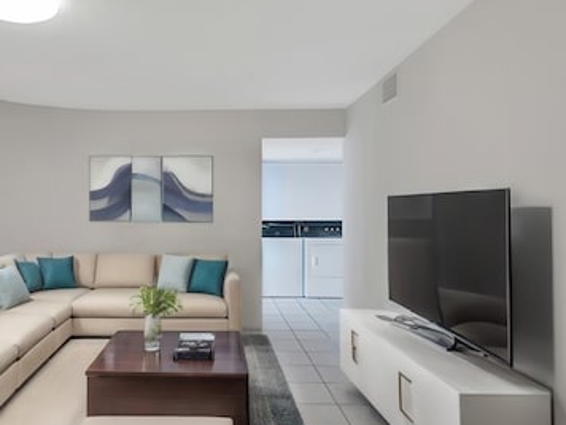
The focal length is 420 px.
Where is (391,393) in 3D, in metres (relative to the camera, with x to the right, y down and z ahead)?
(0.56, 1.00, 2.49)

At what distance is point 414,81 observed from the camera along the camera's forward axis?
3.18 m

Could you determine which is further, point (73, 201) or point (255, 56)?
point (73, 201)

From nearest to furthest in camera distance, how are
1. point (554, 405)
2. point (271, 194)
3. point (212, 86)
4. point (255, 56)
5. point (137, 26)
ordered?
1. point (554, 405)
2. point (137, 26)
3. point (255, 56)
4. point (212, 86)
5. point (271, 194)

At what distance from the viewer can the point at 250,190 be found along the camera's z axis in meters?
4.90

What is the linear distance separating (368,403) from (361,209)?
6.06 ft

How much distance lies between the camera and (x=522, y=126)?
7.09ft

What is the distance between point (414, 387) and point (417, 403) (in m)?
0.07

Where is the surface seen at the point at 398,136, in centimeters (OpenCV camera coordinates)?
(85, -60, 347)

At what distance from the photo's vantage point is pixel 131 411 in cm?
242

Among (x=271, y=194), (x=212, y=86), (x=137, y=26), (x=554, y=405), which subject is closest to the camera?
(x=554, y=405)

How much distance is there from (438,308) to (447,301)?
0.35ft

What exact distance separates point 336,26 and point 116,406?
2.68 meters

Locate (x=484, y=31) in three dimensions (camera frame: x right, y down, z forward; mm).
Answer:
(1014, -955, 2393)

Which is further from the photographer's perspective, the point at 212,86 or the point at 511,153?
the point at 212,86

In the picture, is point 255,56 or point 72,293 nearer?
point 255,56

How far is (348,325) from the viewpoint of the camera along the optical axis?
306 centimetres

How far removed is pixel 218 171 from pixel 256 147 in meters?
0.53

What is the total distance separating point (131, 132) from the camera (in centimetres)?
465

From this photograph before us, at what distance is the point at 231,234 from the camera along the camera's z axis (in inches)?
192

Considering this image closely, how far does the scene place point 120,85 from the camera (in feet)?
11.8

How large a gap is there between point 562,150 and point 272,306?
4.53m

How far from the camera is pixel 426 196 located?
2.61 metres
